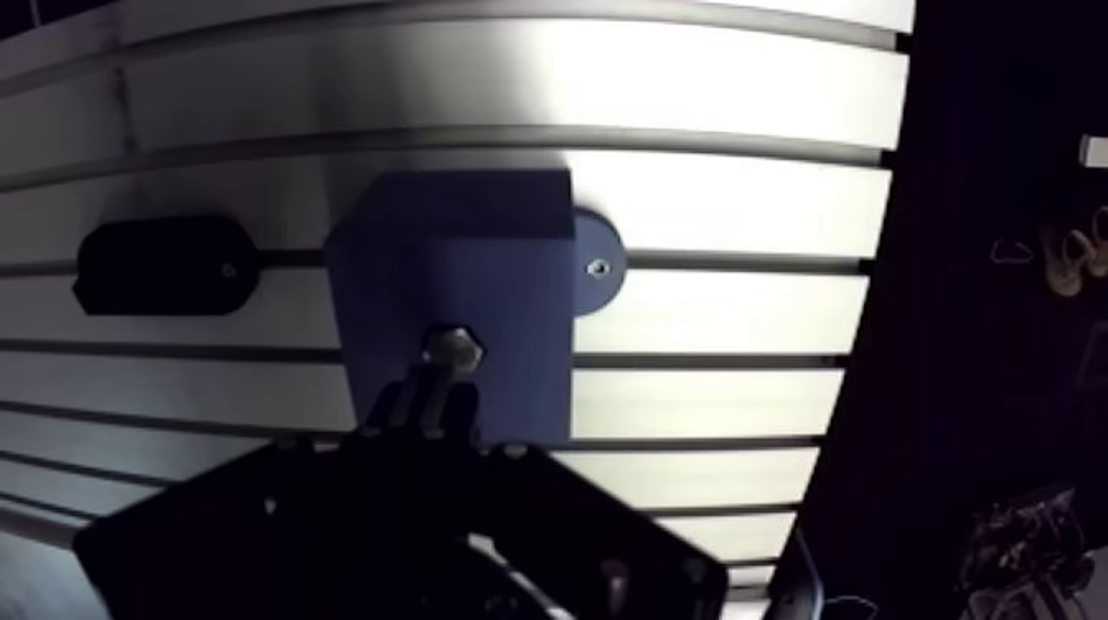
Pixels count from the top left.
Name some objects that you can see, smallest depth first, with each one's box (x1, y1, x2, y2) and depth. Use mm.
black plastic part: [325, 170, 577, 445]; 178 mm
black plastic part: [73, 216, 261, 315]; 244 mm
tan shoe: [1040, 228, 1096, 297]; 1154 mm

